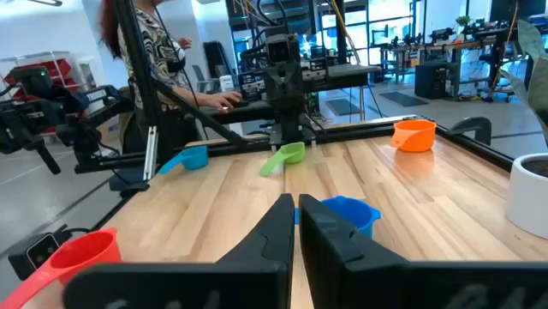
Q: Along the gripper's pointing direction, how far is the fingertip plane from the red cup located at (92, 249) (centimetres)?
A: 21.0
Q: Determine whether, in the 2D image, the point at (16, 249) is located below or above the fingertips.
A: below
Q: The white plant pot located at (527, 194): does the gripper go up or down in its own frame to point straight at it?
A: down
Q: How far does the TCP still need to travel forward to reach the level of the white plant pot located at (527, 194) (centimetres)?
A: 19.7
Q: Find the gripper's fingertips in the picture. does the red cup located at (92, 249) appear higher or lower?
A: lower
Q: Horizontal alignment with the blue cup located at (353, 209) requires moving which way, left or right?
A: right
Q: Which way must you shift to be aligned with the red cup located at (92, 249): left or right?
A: left
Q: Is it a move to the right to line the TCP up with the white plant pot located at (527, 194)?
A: yes
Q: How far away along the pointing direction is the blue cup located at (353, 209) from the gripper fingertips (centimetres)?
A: 22.5
